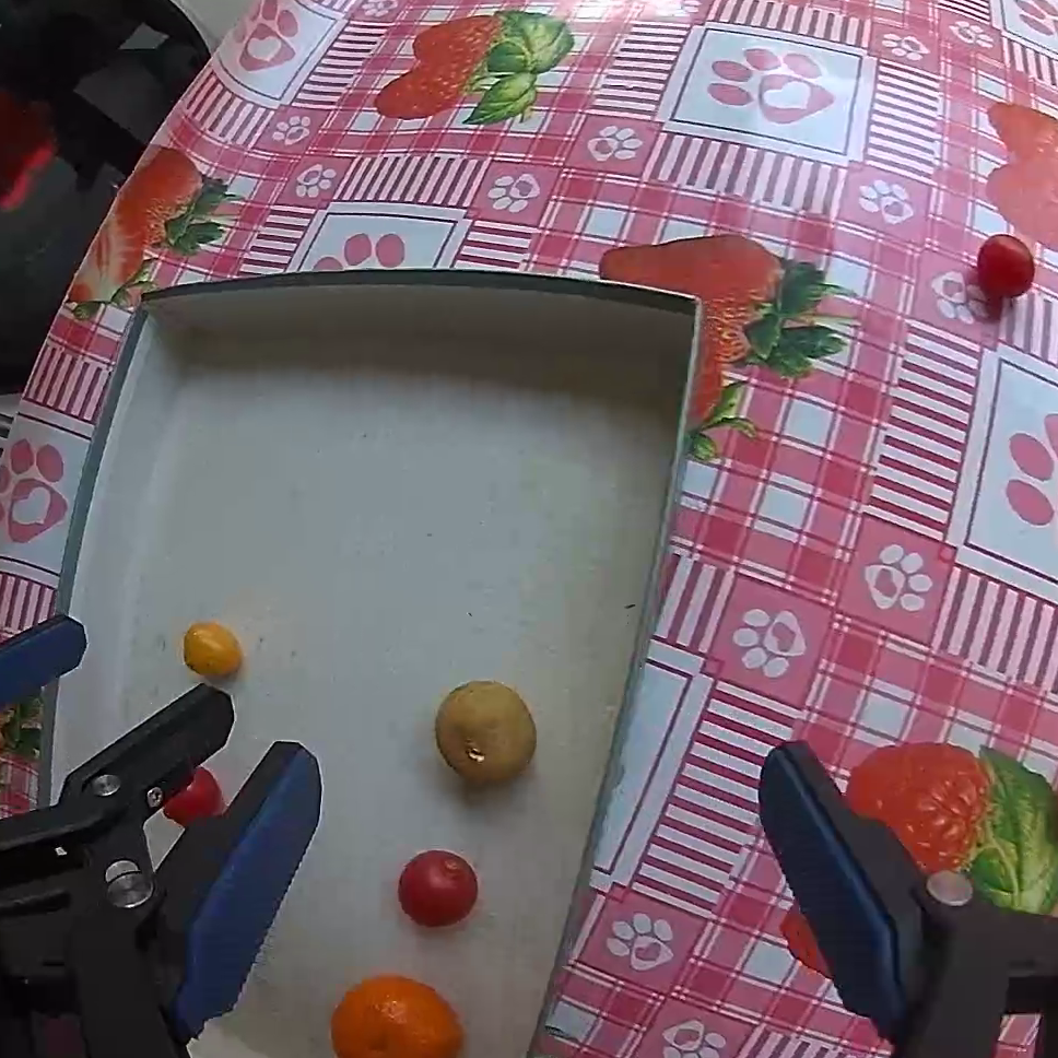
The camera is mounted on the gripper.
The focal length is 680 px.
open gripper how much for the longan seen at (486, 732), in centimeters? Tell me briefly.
A gripper closing on the longan seen at (486, 732) needs an opening of about 2.6 centimeters.
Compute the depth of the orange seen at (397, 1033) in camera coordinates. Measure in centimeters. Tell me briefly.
The orange seen at (397, 1033) is at a depth of 15.6 centimeters.
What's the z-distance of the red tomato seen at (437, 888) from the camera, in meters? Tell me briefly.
From the viewpoint of this photo, the red tomato seen at (437, 888) is 0.170 meters away.
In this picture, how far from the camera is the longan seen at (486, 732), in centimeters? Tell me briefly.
Measured from the camera, the longan seen at (486, 732) is 16.5 centimeters away.
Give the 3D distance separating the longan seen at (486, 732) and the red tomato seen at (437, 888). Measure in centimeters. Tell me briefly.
The longan seen at (486, 732) and the red tomato seen at (437, 888) are 4.9 centimeters apart.
